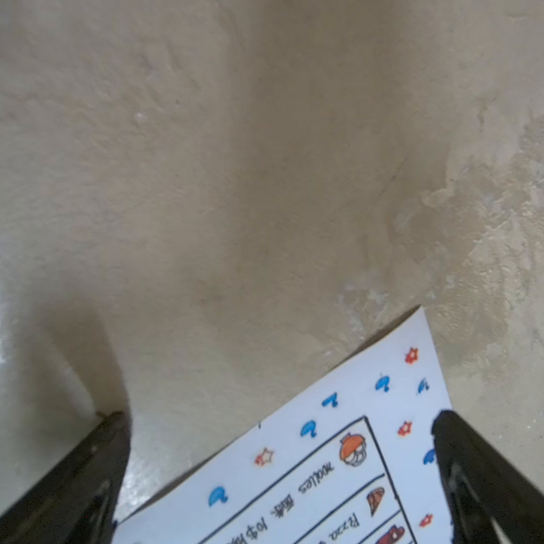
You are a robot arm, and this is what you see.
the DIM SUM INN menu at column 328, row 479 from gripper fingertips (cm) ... 5
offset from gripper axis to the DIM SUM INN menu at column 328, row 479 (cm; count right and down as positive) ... (2, 5)
